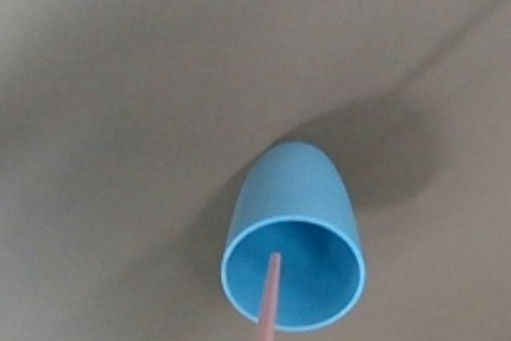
Check whether the width of the blue cup is under 9 cm. (Y/N)
Y

Okay, and how long is the blue cup, in centimeters?
close to 11.0 cm

What is the distance between the camera and the blue cup, in centimeters?
Depth: 37.9 cm.

